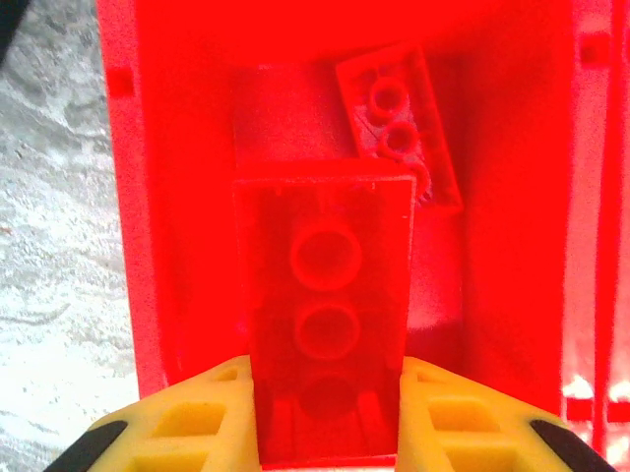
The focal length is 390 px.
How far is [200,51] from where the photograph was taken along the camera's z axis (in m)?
0.13

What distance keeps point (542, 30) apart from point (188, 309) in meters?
0.12

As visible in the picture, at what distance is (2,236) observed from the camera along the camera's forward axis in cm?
18.2

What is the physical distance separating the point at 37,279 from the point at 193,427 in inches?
6.54

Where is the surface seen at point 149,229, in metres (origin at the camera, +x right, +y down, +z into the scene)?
(-0.043, -0.002, 0.096)

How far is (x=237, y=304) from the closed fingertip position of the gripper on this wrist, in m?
0.08

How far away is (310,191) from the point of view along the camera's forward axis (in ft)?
0.22

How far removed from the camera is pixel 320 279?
0.07 m

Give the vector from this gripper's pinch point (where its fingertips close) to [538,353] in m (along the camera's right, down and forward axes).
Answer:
(0.060, -0.002, 0.014)

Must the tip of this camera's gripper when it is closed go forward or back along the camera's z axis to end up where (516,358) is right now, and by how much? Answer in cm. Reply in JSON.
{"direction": "forward", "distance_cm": 2.8}

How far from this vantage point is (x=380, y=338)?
2.96 inches

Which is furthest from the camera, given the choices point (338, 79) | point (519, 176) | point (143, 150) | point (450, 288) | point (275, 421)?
point (450, 288)

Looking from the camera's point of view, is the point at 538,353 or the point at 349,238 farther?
the point at 538,353

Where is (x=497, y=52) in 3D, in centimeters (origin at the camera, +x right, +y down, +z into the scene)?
(5.9, -6.1, 12.6)

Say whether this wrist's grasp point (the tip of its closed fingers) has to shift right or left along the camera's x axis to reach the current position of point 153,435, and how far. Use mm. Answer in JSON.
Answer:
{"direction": "left", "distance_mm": 27}

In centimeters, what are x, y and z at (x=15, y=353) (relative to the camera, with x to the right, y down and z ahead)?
(-15.2, 5.8, 19.1)

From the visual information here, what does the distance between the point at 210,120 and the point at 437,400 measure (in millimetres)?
116

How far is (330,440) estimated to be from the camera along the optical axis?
0.08 meters

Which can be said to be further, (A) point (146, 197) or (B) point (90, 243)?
(B) point (90, 243)

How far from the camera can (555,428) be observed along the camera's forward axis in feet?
0.19

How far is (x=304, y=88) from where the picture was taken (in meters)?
0.16

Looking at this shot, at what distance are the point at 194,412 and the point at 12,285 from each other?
175mm

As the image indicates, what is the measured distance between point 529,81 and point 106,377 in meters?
0.22

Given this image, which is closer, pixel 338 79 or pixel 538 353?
pixel 538 353

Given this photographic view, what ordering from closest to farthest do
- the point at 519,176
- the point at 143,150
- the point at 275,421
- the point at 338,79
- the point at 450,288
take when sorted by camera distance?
1. the point at 275,421
2. the point at 143,150
3. the point at 519,176
4. the point at 338,79
5. the point at 450,288

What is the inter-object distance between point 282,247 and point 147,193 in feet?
0.15

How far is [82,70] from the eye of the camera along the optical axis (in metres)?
0.17
